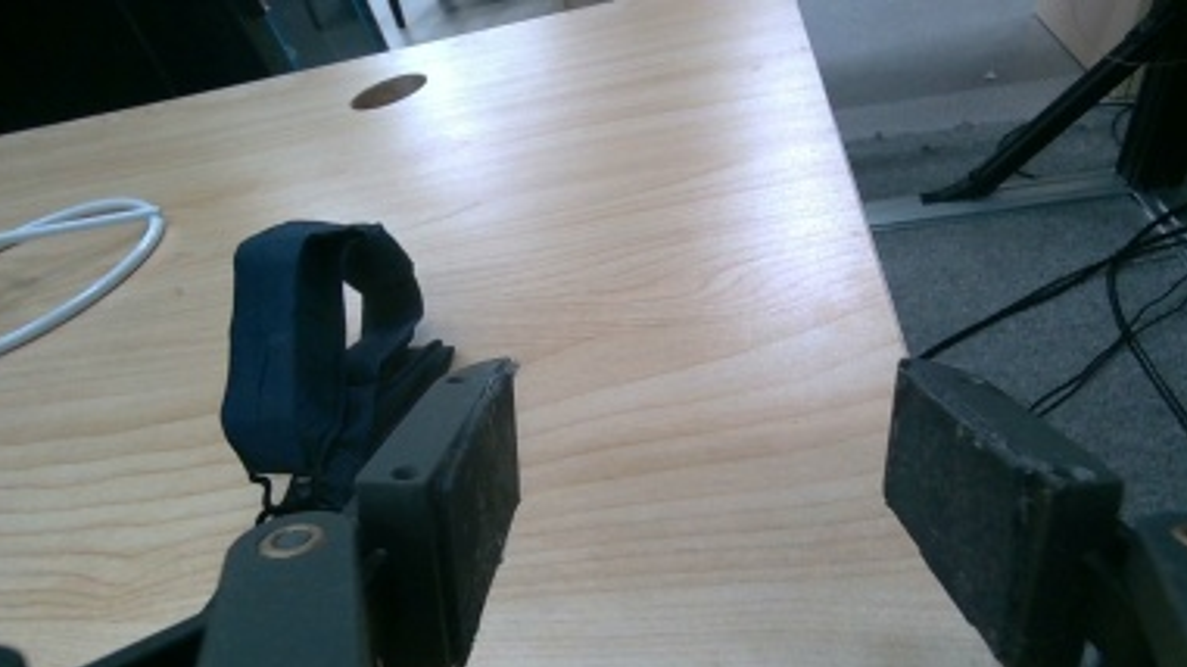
Q1. Not the length, the width: how wide is the narrow black fabric strap at 300,391? Use centimeters.
A1. 3.9

Q2. From the image, estimate how long the narrow black fabric strap at 300,391 really is. Use centimeters.
A2. 6.6

Q3. How far is the narrow black fabric strap at 300,391 from me, looking through this camera? Use centimeters.
A3. 15.6

